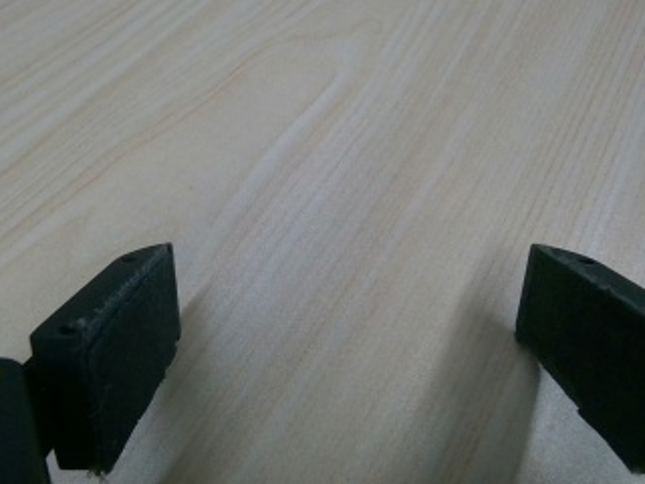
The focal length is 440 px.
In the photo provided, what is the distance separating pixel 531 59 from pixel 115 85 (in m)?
0.139

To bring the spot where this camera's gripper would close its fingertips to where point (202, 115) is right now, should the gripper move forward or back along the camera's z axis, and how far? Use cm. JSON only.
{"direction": "forward", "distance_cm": 2.0}

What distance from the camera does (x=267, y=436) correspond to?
9.1 cm

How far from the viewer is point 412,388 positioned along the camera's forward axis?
0.318 ft

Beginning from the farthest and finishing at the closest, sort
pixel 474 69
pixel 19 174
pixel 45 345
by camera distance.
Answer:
pixel 474 69, pixel 19 174, pixel 45 345

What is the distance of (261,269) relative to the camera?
10.9 centimetres

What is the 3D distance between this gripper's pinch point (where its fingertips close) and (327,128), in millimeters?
46

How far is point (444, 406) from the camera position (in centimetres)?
9.5

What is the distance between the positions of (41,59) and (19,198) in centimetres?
5.8

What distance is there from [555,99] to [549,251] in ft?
0.264

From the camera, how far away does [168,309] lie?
8.3 centimetres

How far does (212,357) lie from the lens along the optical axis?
0.098 meters

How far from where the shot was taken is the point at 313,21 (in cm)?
15.6

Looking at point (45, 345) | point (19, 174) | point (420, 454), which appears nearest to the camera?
point (45, 345)

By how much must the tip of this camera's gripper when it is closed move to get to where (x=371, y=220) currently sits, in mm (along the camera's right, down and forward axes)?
(6, -12, 4)

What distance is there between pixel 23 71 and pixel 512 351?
170mm

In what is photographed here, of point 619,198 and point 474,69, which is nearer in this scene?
point 619,198

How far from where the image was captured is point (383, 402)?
0.095 meters

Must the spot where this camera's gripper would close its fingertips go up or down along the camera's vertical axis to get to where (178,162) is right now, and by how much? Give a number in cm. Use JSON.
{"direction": "up", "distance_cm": 2.9}

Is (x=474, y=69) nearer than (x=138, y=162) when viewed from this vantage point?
No

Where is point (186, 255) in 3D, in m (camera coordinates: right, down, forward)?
(-0.035, 0.003, 0.110)

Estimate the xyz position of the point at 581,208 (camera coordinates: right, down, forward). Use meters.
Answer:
(0.071, -0.009, 0.121)

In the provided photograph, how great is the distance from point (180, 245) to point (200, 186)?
0.74 inches

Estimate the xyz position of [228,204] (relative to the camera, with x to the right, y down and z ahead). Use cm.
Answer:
(-2.6, -1.0, 11.8)

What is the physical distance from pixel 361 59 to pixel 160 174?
77 millimetres

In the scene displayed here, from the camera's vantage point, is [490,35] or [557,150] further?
[490,35]

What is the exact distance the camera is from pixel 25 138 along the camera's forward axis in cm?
12.7
